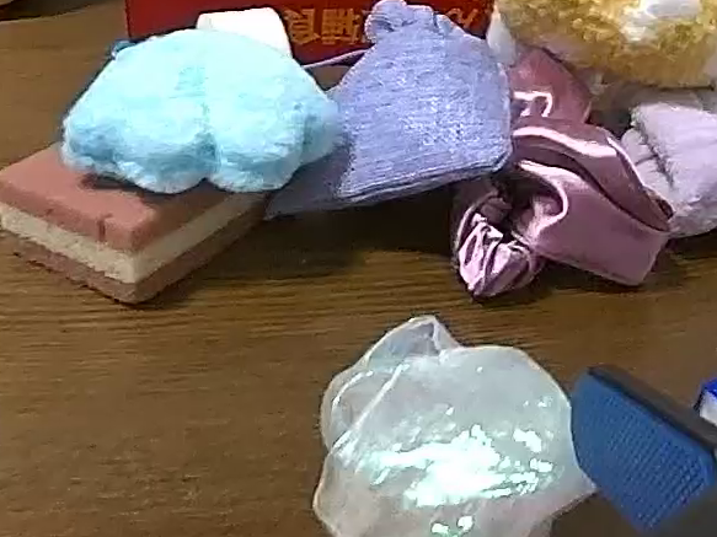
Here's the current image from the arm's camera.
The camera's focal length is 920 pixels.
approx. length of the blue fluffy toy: 91 millimetres.
